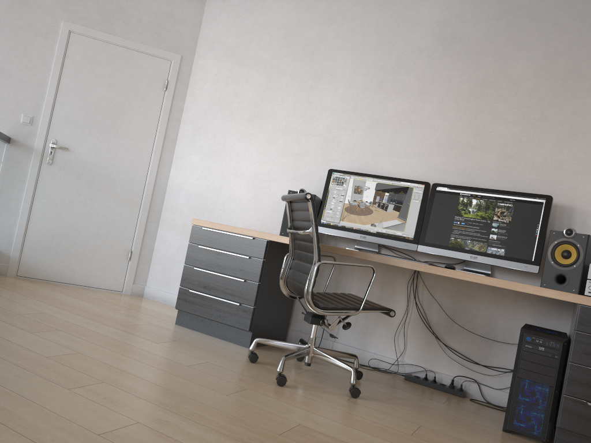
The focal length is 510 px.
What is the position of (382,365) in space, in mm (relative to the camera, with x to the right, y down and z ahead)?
(583, 965, 3415)

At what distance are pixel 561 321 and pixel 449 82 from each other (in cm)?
168

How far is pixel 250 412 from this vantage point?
2.13 meters

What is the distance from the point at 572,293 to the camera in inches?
96.9

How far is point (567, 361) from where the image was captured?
100 inches

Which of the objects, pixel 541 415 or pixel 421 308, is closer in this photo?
pixel 541 415

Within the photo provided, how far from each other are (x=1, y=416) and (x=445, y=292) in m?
2.54

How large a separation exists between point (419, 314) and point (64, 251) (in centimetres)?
289

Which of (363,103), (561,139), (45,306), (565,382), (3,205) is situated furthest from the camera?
(3,205)

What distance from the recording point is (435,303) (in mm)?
3325

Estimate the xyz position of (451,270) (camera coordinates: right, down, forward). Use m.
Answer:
(0.83, 0.26, 2.73)

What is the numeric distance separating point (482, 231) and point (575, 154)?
28.2 inches

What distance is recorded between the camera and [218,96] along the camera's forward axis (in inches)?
171

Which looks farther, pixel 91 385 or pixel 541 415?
pixel 541 415

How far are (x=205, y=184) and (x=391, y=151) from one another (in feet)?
5.26

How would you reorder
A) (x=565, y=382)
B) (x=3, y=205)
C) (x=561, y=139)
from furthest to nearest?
(x=3, y=205), (x=561, y=139), (x=565, y=382)

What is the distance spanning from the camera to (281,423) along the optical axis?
2.07 metres

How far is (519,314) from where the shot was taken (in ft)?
10.2

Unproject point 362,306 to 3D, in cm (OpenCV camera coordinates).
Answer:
(35, 44, 267)

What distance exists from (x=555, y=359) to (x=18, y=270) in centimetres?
389

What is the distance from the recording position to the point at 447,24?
11.6 ft

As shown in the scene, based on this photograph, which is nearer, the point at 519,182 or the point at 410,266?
the point at 410,266

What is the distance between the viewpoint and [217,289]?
3.39 metres
